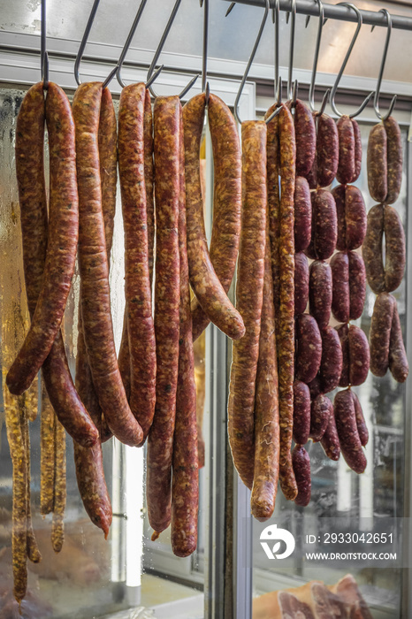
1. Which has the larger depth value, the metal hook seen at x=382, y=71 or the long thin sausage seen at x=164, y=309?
The metal hook.
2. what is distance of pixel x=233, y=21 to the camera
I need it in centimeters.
108.3 centimeters.
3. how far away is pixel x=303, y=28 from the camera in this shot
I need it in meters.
1.127 meters.
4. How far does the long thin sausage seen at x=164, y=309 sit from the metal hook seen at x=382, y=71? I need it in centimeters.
34.4 centimeters.
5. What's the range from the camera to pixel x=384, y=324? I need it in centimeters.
95.0 centimeters.
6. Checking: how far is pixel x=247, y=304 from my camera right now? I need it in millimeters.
787 millimeters.
